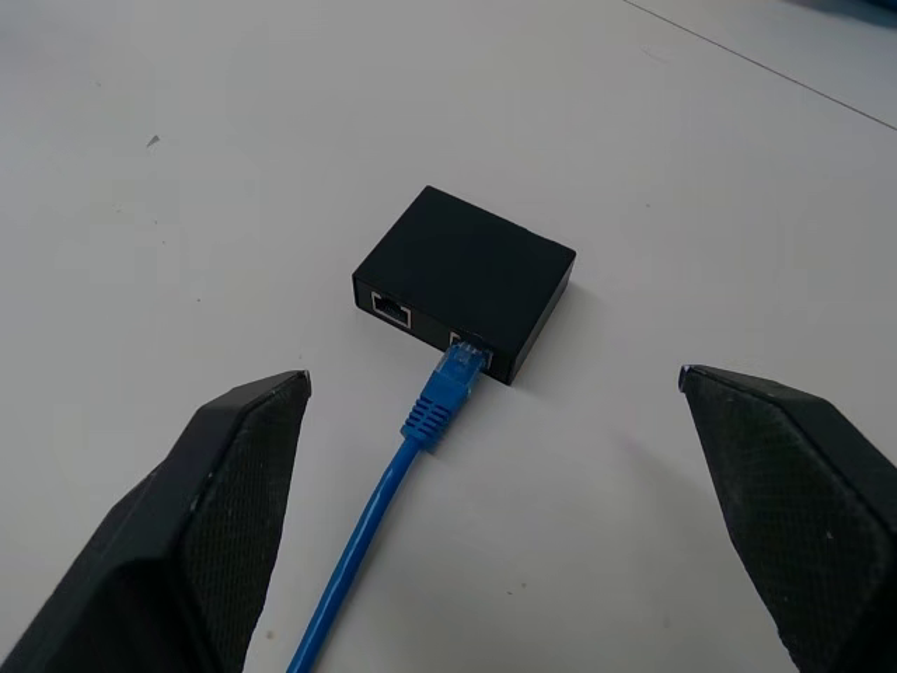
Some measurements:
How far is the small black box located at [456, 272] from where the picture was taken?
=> approximately 16.3 cm
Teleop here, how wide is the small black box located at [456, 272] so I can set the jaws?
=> approximately 5.5 cm
